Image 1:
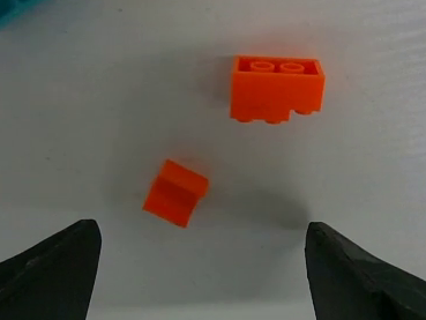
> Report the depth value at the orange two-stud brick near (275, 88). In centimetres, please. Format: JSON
{"answer_cm": 12.0}
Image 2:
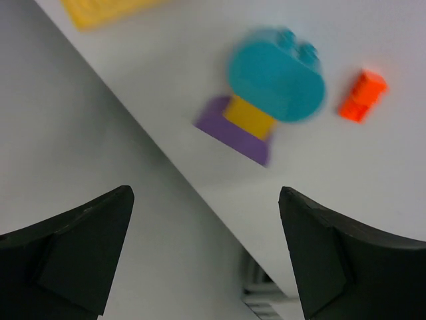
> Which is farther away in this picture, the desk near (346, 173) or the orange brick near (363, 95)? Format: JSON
{"answer": "desk"}
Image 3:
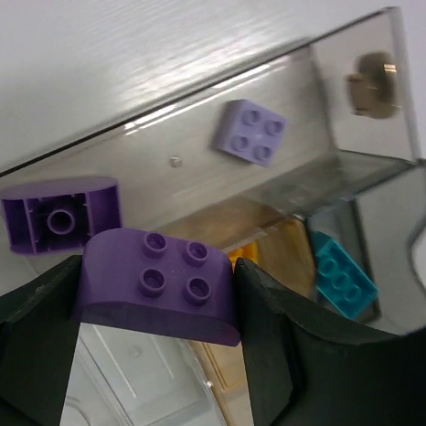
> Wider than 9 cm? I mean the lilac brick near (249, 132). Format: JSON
{"answer": false}
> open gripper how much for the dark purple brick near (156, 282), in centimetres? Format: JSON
{"answer_cm": 3.4}
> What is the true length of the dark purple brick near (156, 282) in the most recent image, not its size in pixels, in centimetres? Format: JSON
{"answer_cm": 5.3}
